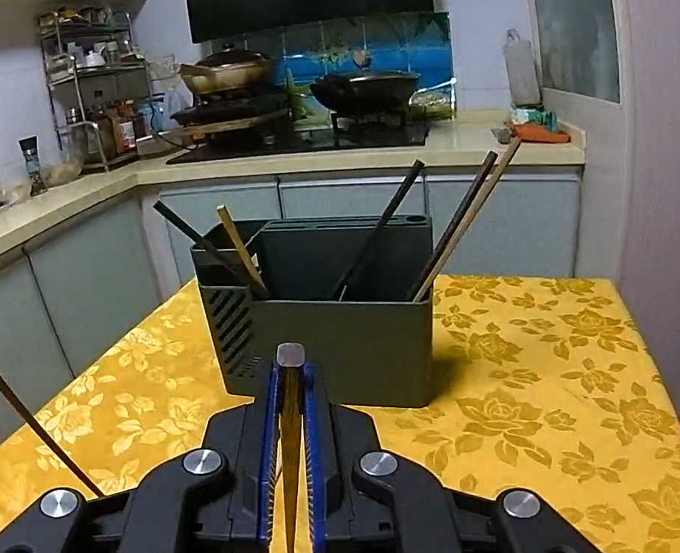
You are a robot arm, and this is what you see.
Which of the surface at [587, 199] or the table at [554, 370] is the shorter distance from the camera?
That's the table at [554, 370].

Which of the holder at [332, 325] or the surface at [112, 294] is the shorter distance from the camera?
That's the holder at [332, 325].

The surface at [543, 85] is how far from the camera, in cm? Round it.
I'd estimate 131 centimeters.

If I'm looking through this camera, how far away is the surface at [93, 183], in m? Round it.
Maybe 1.15 meters.

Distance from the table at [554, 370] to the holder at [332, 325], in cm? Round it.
My estimate is 24 centimeters.

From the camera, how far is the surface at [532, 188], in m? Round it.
I'd estimate 0.99 meters.

